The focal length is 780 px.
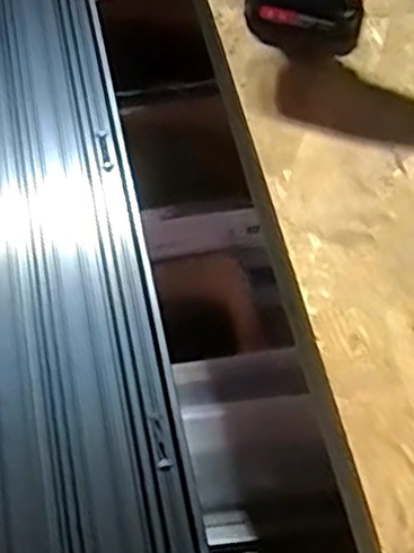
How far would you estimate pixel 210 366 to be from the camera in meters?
0.954

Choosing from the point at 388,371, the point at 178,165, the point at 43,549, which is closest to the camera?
the point at 43,549

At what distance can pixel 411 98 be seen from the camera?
630mm

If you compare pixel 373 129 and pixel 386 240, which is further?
pixel 373 129

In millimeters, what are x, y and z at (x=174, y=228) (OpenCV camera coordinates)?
(-44, -65, 1052)

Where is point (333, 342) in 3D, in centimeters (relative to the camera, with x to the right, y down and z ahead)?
(8.2, 4.2, 51.8)

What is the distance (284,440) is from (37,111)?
1.565 feet

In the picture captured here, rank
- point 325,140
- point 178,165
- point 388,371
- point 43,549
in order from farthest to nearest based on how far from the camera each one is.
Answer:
1. point 178,165
2. point 325,140
3. point 388,371
4. point 43,549

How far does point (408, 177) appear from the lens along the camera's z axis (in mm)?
583

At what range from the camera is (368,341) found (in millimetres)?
522

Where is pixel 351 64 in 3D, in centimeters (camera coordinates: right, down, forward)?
(11.7, -17.3, 63.7)

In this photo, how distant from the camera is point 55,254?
518mm

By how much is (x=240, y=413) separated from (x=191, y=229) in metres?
0.291

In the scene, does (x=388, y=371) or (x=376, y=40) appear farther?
(x=376, y=40)

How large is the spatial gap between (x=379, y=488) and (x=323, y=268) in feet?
0.484

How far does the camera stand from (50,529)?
0.449 m

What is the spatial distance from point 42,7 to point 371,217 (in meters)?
0.319

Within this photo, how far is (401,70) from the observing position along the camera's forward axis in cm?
64.1

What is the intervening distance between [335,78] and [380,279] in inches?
7.54

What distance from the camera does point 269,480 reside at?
34.32 inches

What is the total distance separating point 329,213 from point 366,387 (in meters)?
0.130

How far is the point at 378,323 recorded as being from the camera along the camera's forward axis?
20.86 inches
